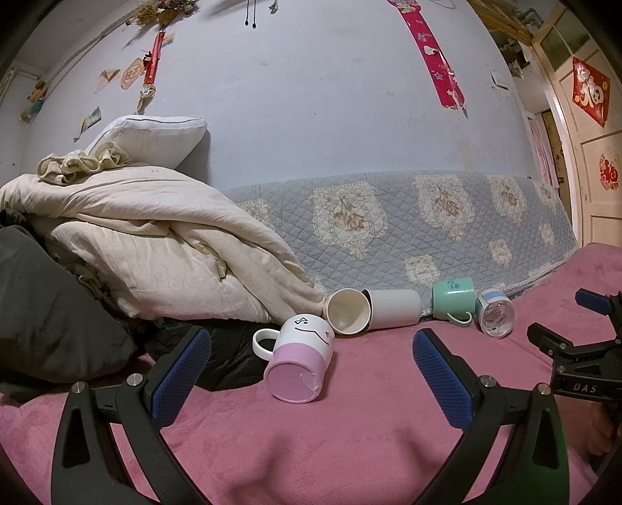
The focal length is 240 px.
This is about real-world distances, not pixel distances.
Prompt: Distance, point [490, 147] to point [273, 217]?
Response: 854 millimeters

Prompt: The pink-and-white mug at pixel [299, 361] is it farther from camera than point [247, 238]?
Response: No

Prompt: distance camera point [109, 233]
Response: 242 millimeters

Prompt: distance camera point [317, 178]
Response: 626 millimeters

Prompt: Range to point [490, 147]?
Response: 645 millimeters

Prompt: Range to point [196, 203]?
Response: 328 millimeters

